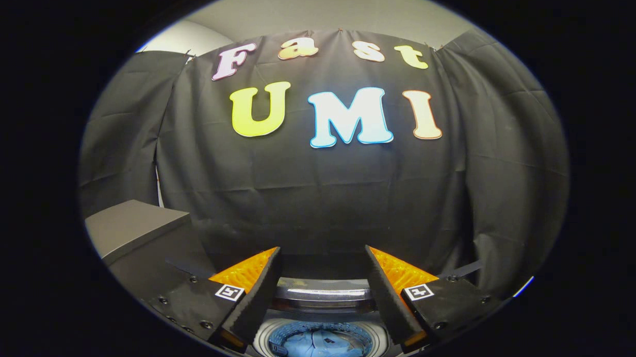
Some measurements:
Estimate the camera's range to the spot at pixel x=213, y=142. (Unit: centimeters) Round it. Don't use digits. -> Seventy-one centimetres
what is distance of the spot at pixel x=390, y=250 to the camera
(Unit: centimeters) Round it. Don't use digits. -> Seventy-one centimetres
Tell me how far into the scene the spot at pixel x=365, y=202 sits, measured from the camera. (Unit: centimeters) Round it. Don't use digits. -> Seventy centimetres
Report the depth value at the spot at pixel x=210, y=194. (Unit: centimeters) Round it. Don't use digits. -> Seventy-two centimetres
